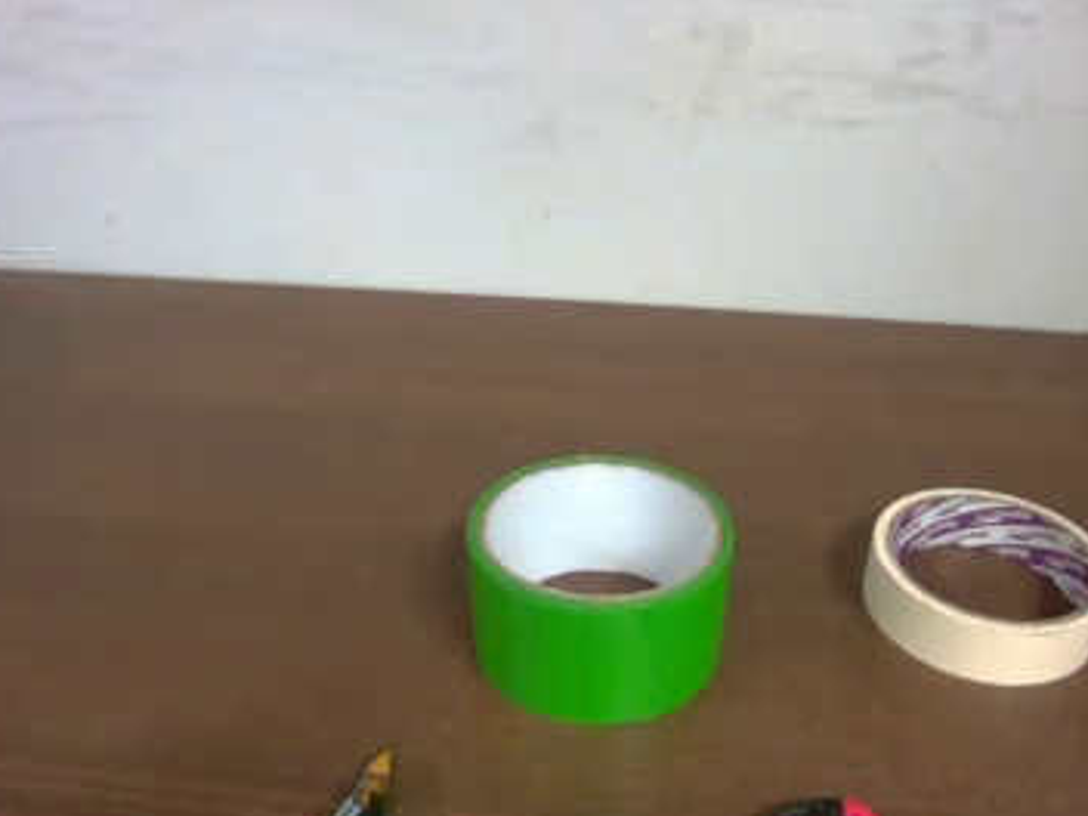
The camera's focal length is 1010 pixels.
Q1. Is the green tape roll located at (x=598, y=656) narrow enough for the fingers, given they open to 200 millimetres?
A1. Yes

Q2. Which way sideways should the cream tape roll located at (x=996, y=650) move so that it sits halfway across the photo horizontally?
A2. Left

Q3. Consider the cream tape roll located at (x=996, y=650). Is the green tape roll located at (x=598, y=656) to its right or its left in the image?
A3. Left

